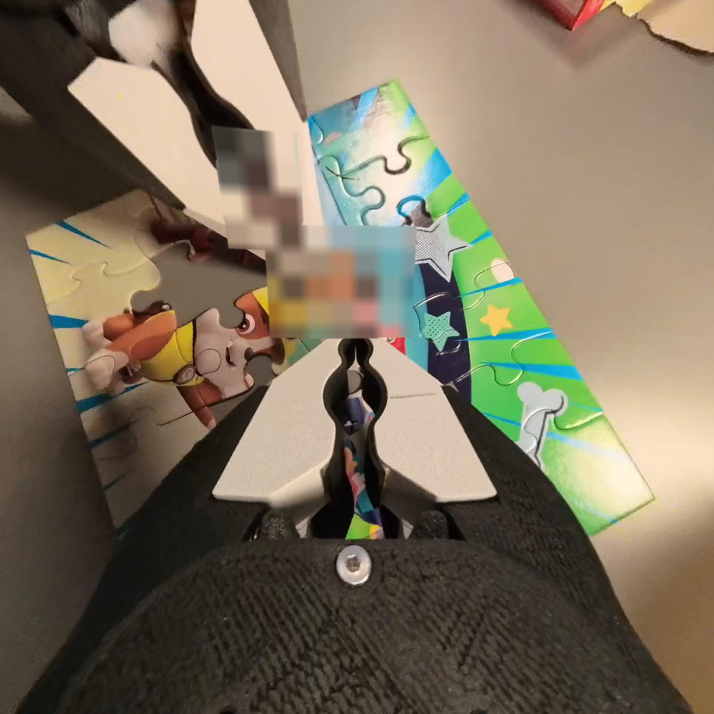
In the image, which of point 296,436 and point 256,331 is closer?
point 296,436

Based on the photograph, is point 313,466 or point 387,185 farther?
point 387,185

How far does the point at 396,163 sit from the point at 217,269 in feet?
0.388

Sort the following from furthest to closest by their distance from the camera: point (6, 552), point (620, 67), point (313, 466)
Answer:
point (620, 67) > point (6, 552) > point (313, 466)

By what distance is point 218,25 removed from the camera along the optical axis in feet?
0.313

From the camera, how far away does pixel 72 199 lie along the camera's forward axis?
6.76 inches

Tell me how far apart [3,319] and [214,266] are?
0.114 meters

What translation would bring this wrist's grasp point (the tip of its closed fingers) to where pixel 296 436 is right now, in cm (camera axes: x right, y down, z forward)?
(-1.6, 3.4, -7.4)

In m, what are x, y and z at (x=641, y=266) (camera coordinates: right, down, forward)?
(0.153, -0.049, 0.161)

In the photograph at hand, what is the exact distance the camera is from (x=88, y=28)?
3.46 inches

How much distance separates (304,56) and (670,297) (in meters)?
0.254

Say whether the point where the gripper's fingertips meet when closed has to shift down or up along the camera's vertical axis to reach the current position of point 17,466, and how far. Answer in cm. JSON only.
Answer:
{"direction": "down", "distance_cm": 6.7}

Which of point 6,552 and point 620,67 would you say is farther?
point 620,67

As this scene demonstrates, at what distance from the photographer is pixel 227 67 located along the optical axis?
0.330 ft

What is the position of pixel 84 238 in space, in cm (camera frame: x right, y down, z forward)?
(-15.2, -6.6, 16.7)

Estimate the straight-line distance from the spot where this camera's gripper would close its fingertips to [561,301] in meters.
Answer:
0.109

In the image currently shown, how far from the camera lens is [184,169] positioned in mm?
109

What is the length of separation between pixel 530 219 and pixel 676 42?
0.516 ft

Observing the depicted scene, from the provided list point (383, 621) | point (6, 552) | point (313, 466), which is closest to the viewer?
point (383, 621)

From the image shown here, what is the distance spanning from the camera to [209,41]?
0.096 m

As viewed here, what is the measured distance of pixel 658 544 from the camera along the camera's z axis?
0.448 ft

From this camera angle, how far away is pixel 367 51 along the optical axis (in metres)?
0.188

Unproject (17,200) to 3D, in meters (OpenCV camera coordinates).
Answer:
(-0.195, -0.089, 0.172)

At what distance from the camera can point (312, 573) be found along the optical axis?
0.049m

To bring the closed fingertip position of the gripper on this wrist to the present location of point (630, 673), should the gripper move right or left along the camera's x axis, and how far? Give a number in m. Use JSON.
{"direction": "right", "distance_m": 0.038}

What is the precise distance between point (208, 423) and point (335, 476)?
0.099 m

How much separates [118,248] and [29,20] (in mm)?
100
